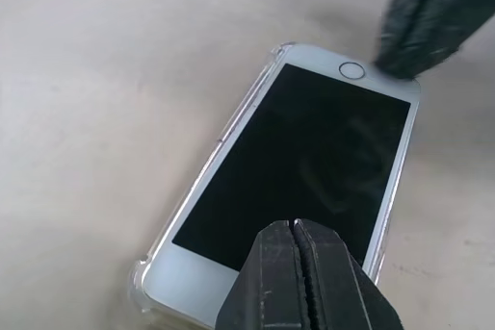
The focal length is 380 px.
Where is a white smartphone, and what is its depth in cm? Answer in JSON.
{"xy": [310, 153], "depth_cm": 12.3}
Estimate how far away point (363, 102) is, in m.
0.140
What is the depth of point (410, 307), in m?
0.109
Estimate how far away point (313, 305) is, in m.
0.063
